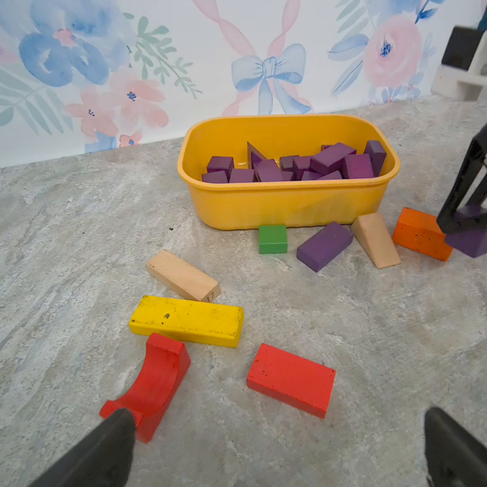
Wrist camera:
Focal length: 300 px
viewer distance to the red block seen at <291, 379>: 216 mm
viewer distance to the tan wedge: 317 mm
viewer distance to the green cube: 318 mm
viewer distance to the storage bin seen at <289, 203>: 316 mm
viewer distance to the orange block seen at <419, 233>: 312 mm
